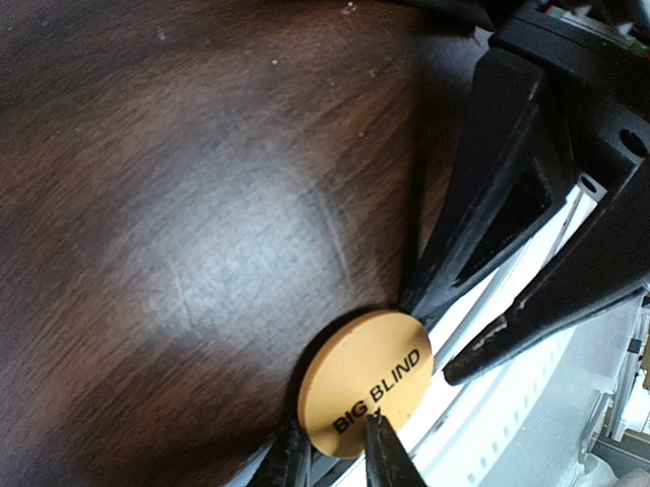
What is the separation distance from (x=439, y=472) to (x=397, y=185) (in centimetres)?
12.8

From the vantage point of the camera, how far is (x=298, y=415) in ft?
0.28

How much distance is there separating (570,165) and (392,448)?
0.10 meters

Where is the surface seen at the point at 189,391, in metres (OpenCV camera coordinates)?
(-0.033, 0.031, 0.069)

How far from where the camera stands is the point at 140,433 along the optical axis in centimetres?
6.3

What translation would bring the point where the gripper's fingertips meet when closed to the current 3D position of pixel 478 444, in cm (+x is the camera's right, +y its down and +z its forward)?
(7.2, 4.5, 5.1)

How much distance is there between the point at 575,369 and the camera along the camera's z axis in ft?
0.73

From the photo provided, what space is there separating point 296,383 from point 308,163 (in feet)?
0.18

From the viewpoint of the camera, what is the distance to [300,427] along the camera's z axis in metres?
0.08

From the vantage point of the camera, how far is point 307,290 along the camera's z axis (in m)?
0.08

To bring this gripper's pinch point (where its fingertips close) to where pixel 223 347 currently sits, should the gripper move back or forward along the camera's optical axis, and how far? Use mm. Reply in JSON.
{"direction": "back", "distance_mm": 21}

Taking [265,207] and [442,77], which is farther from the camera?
[442,77]

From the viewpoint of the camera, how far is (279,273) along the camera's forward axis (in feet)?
0.26

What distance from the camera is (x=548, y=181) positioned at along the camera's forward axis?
8.6 centimetres

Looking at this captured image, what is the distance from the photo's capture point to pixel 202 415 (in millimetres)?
71

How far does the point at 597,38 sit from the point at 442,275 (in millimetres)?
73

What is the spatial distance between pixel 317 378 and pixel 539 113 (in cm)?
8.3

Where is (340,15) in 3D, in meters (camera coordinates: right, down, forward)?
(0.002, -0.063, 0.076)

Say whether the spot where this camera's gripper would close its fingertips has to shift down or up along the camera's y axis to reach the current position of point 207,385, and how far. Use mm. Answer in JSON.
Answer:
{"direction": "up", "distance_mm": 22}

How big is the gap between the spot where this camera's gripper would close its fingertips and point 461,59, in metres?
0.13

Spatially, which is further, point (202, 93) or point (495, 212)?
point (495, 212)

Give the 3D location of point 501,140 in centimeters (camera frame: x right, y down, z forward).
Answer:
(3.8, -2.6, 6.9)

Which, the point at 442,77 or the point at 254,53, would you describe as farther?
the point at 442,77

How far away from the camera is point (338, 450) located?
8.6 centimetres

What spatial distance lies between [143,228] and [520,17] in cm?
9.9
